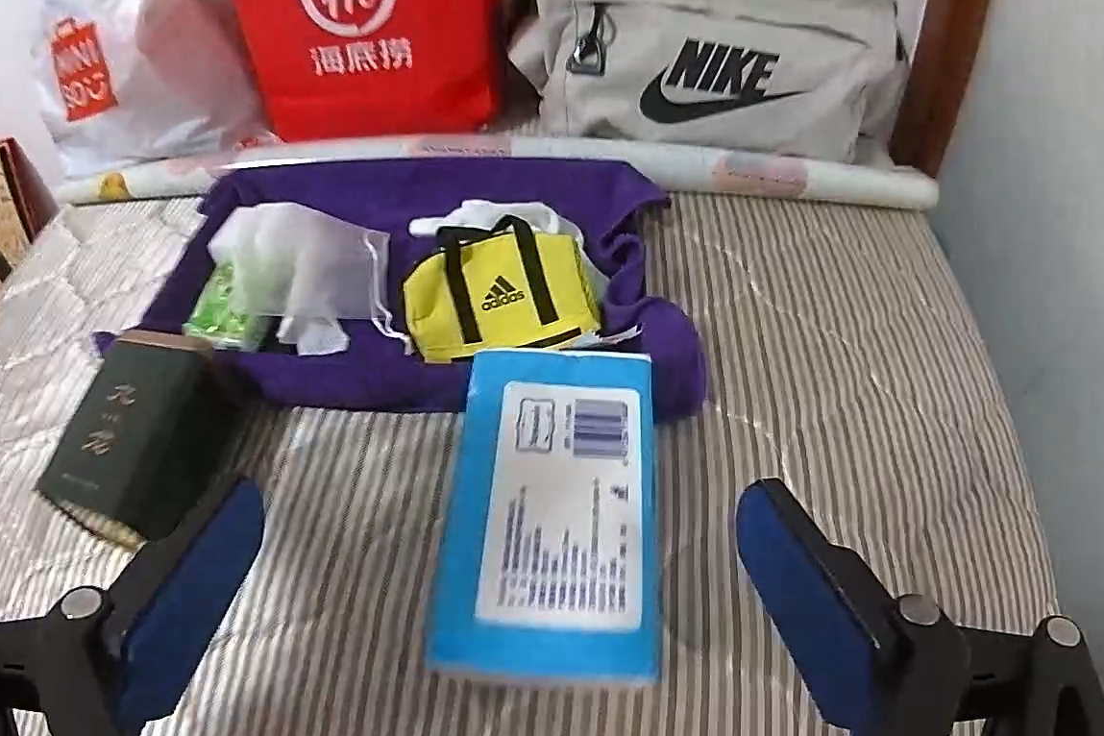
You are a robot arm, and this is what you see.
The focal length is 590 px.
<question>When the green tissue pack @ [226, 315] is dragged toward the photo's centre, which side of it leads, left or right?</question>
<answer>right</answer>
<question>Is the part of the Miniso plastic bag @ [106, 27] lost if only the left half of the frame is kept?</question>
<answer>no</answer>
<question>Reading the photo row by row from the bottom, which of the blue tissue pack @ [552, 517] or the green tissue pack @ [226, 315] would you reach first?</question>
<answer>the blue tissue pack</answer>
